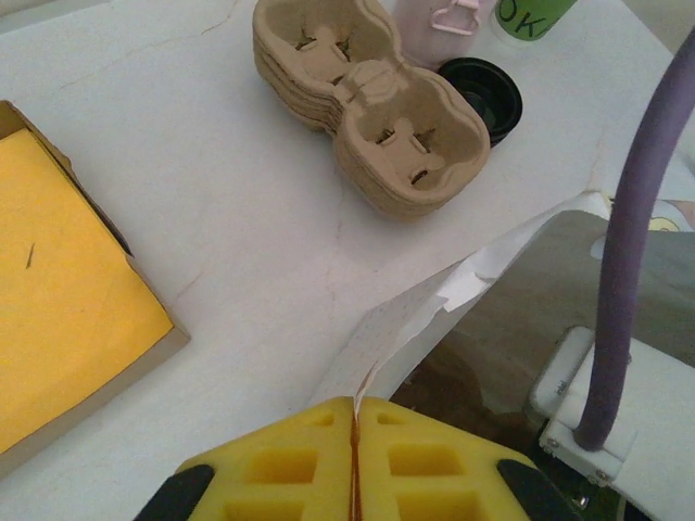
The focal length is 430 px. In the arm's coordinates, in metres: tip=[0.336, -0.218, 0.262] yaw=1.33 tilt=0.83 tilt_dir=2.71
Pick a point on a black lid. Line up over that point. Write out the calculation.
Black lid: pixel (489, 89)
Where the gripper would land: (289, 421)
Gap right in the picture ≈ 0.180 m
Gap up in the picture ≈ 0.306 m
Picture right, in the arm's axes = (cos(yaw), sin(yaw)) = (cos(1.33), sin(1.33)) = (0.238, 0.971)
Picture up, in the arm's axes = (-sin(yaw), cos(yaw)) = (-0.971, 0.238)
Move = gap right · picture right + gap up · picture up = 0.180 · (0.238, 0.971) + 0.306 · (-0.971, 0.238) = (-0.254, 0.248) m
New position = tip + move = (0.336, -0.218) + (-0.254, 0.248) = (0.082, 0.030) m
Distance to move = √((-0.254)² + 0.248²) = 0.355 m
Already lined up (within 0.02 m)? 0.355 ≥ 0.02, so no
